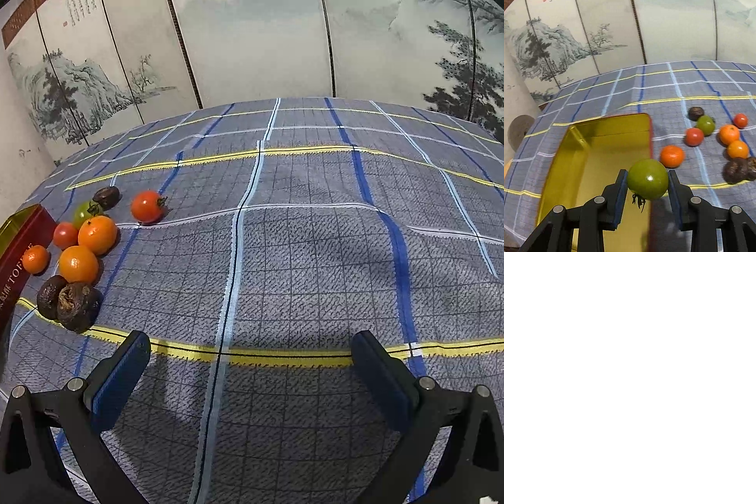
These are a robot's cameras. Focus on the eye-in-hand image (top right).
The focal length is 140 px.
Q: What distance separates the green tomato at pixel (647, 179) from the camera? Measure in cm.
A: approximately 10.2 centimeters
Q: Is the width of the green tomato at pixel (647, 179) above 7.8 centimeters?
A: no
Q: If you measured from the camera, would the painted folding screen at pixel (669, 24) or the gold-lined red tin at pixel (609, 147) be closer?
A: the gold-lined red tin
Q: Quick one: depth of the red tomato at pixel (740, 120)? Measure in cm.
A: approximately 23.4 centimeters
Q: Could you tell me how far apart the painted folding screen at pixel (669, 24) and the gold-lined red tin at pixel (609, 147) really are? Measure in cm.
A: approximately 82.0 centimeters
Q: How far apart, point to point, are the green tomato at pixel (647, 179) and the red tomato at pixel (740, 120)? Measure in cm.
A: approximately 23.9 centimeters
